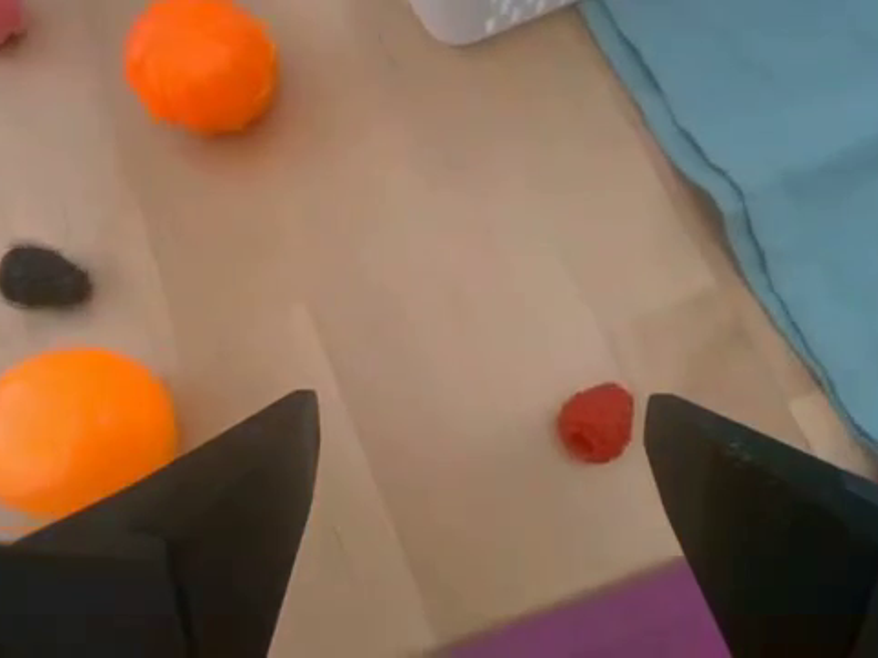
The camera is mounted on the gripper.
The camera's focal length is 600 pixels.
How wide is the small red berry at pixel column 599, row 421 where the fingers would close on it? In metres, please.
0.025 metres.
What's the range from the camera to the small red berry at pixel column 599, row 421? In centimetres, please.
18.7 centimetres.
